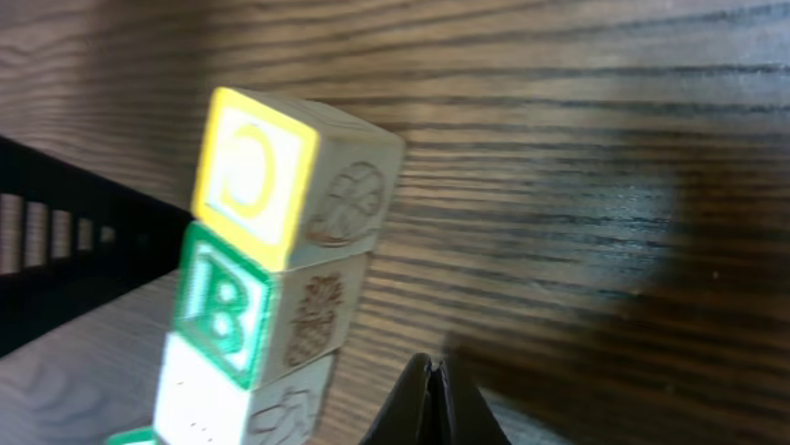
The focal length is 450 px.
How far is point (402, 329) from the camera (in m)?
0.110
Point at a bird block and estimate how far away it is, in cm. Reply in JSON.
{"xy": [262, 318], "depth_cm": 9.1}
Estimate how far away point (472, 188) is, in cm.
9.8
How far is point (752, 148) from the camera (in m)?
0.072
